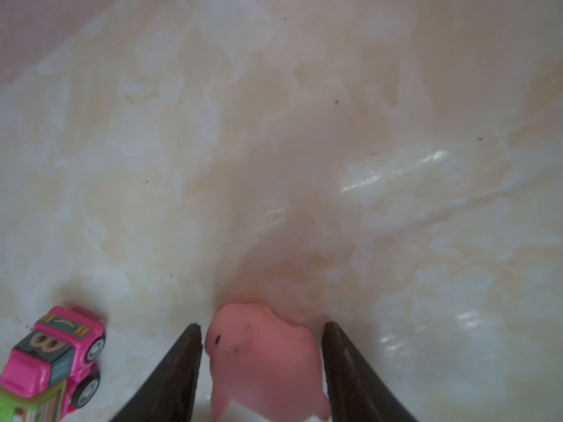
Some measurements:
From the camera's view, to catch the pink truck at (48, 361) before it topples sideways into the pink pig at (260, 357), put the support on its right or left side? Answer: right
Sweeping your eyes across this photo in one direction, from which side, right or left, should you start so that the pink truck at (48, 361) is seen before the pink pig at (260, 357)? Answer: left
